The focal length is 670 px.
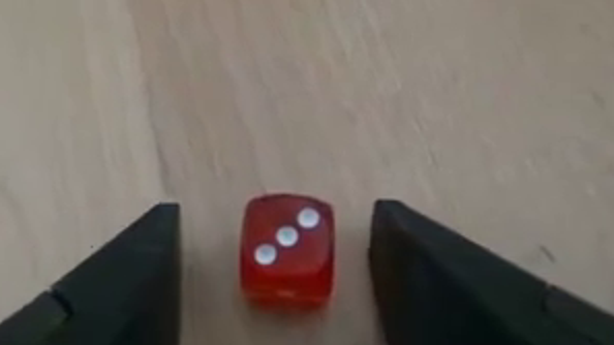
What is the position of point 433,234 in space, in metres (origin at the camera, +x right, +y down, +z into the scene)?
(0.017, 0.008, 0.096)

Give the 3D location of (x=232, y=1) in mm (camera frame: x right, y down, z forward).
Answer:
(-14, -33, 126)

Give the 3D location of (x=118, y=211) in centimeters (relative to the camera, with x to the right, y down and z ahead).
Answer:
(-3.2, 0.7, 11.1)

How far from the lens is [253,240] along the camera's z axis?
3.92 inches

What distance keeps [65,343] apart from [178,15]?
0.078 metres

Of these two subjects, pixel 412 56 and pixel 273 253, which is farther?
pixel 412 56

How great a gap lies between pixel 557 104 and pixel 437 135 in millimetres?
21

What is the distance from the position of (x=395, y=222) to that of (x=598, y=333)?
1.38 inches

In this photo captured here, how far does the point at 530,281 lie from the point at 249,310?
42mm

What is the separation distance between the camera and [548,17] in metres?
0.125

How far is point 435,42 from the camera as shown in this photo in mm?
123

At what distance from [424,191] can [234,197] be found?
0.101ft

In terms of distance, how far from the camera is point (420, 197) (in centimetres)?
11.2

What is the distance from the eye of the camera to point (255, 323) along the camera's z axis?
0.342ft

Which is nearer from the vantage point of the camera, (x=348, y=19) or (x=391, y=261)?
(x=391, y=261)

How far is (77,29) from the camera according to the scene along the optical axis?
0.124 metres

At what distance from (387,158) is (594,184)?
1.29 inches

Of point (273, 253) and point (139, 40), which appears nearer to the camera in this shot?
point (273, 253)

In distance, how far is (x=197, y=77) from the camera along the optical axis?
4.74 inches

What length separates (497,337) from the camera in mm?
73

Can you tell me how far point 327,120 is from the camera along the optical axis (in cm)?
11.7
